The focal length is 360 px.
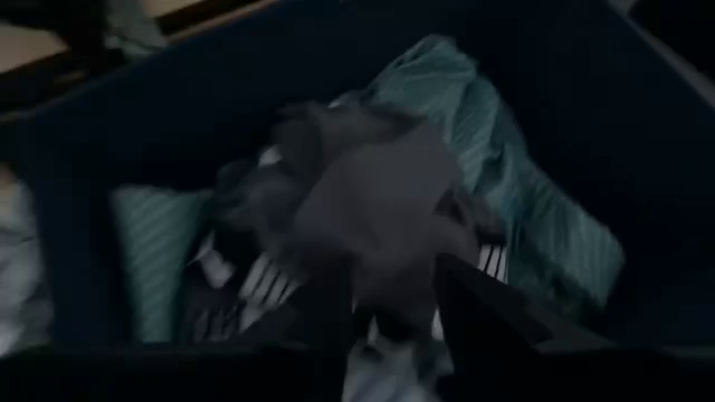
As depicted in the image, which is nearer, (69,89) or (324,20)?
(324,20)

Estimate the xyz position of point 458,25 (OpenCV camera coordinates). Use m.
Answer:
(0.090, -0.162, 0.327)

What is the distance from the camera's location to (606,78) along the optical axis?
0.272 meters

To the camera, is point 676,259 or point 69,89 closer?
point 676,259

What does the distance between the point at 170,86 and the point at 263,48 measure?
0.068 meters

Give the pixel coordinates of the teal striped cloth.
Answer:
[525,212]

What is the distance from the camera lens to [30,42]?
1.691 feet

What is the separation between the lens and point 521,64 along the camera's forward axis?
0.332 m

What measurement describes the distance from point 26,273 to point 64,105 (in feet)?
0.772

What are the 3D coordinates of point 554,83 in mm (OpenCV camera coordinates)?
(168, -104, 309)

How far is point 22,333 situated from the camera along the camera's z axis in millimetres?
343

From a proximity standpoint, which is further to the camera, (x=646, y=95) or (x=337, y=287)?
(x=646, y=95)

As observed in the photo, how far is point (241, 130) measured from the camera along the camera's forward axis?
0.294 metres

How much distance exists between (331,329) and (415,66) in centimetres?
29.2

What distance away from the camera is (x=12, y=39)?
0.518m

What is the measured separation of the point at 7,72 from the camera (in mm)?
493

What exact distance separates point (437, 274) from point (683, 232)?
0.260 metres

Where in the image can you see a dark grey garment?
[374, 212]

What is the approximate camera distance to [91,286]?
0.656ft
